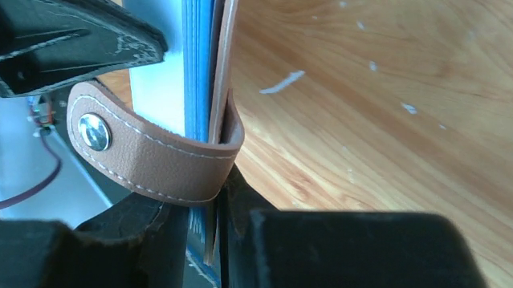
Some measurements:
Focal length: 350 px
lateral move to align with the strap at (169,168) = left by 0.006 meters
